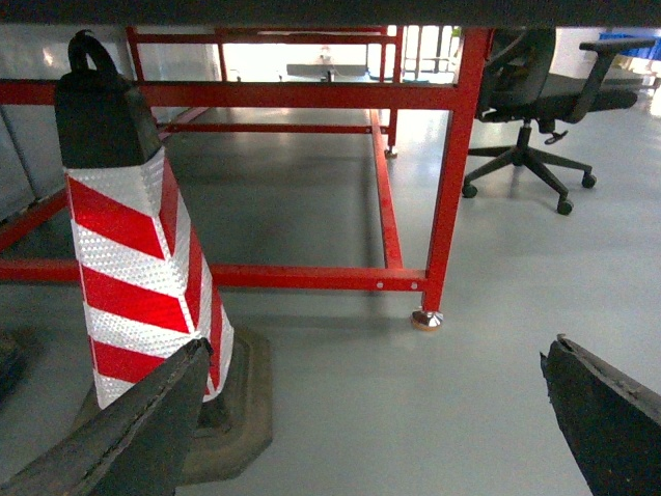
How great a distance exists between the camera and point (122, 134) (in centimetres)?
54.2

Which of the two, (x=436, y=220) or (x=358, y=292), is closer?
(x=436, y=220)

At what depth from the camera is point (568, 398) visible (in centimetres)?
8.8

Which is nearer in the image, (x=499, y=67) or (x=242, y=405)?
(x=242, y=405)

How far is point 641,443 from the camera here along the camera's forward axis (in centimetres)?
6.9

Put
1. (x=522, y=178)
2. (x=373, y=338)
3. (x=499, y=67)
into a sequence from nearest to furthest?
(x=373, y=338) → (x=499, y=67) → (x=522, y=178)

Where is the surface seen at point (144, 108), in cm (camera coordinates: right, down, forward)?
(-26.0, -19.5, 58.8)

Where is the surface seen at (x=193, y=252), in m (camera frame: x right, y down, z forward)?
(-0.232, 0.008, 0.709)

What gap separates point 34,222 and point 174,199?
0.91 m

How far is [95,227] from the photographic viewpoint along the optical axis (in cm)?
57.9

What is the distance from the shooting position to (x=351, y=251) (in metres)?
1.36

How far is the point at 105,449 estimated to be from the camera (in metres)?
0.07

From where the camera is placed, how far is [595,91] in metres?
1.44

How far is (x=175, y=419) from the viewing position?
8.6cm

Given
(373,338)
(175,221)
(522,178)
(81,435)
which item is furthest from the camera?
(522,178)

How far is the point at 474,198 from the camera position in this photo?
172.8 cm

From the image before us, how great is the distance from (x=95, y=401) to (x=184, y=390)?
882 mm

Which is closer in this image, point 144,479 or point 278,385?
point 144,479

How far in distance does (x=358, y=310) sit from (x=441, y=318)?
8.40 inches

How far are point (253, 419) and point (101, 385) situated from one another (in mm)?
270

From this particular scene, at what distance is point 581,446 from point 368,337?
0.94m

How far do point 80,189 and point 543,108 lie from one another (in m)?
1.51

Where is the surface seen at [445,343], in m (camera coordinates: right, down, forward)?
(0.275, 0.231, 0.988)
